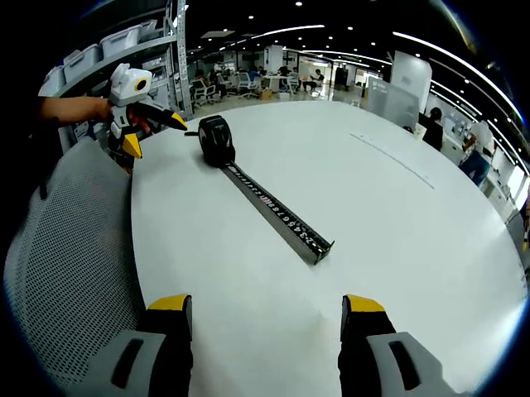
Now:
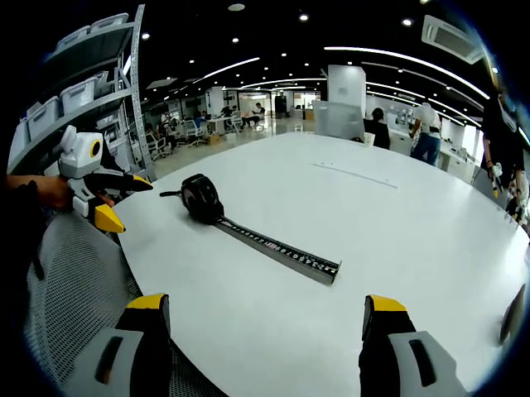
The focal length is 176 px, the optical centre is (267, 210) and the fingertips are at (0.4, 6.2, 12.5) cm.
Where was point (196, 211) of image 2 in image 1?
[208, 151]
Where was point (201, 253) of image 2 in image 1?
[200, 193]
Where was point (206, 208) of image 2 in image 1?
[216, 150]
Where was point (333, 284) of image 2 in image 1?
[316, 265]
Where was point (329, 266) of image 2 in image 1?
[318, 242]
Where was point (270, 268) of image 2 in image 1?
[258, 225]
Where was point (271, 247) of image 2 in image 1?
[264, 202]
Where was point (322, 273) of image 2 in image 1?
[307, 248]
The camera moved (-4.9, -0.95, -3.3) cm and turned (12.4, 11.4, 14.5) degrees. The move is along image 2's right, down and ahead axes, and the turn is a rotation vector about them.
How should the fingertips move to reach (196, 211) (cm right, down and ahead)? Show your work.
Match in image 1: (208, 151)
Lens distortion: small
With the camera's turn undone = (208, 151) rotated by (-12.4, -11.4, -14.5) degrees = (160, 209)
Disparity in x = 160 − 196 = -36 px
Pixels from centre = 160 − 267 = -107 px
Depth = (focal length × move right − pixels from centre × move ahead) / disparity = (176 × (-4.9) − (-107) × (-3.3)) / (-36) = (-862.4 − 353.1) / (-36) = -1215.5 / (-36) = 33.8 cm
Right of the camera ≈ -14.5 cm
Down from the camera ≈ 0.2 cm
Offset = (right, down, depth) − fingertips = (-14.5, 0.2, 33.8) − (0.4, 6.2, 12.5) = (-14.9, -6.0, 21.3) cm
Between the fingers? no
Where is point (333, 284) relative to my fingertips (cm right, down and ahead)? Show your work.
Match in image 1: (316, 265)
Lens distortion: too large to triangulate
Depth by eye ≈ 20.0 cm
Right of the camera ≈ 8.4 cm
Down from the camera ≈ 9.4 cm
Offset = (right, down, depth) − fingertips = (8.4, 9.4, 20.0) − (0.4, 6.2, 12.5) = (8.0, 3.2, 7.5) cm
Between the fingers? no
